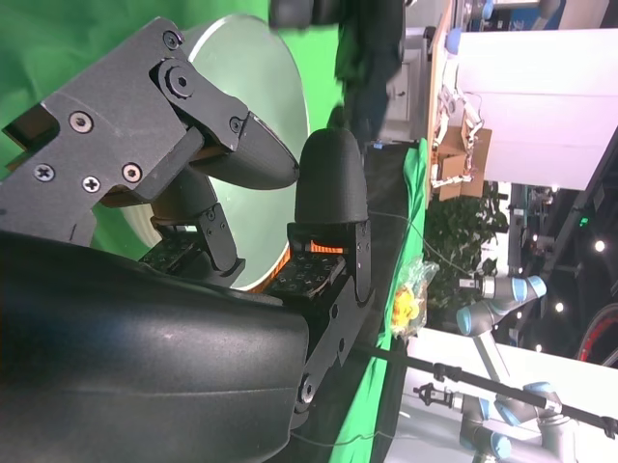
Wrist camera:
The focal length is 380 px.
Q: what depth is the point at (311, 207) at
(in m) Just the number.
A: 0.151
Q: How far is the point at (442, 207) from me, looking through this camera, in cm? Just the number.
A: 396.6
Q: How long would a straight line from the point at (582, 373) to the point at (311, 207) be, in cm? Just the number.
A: 206.6
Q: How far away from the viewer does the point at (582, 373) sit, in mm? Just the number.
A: 1683
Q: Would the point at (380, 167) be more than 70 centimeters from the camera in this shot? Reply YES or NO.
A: YES.
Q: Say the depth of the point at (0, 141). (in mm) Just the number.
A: 210
